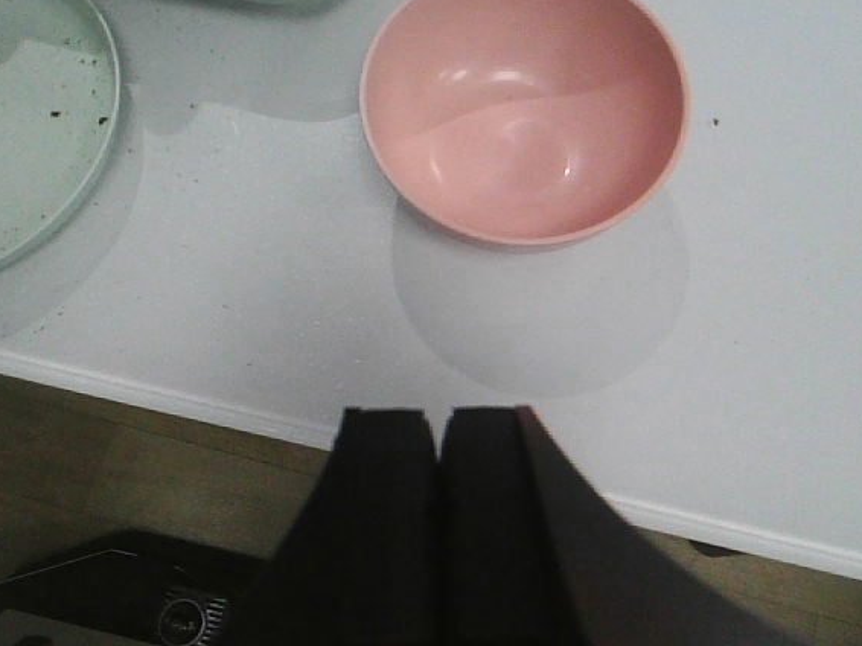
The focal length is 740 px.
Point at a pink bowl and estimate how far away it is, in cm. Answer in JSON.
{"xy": [526, 89], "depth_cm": 35.8}
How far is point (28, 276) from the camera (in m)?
0.346
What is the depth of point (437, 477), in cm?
9.5
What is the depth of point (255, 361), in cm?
33.2
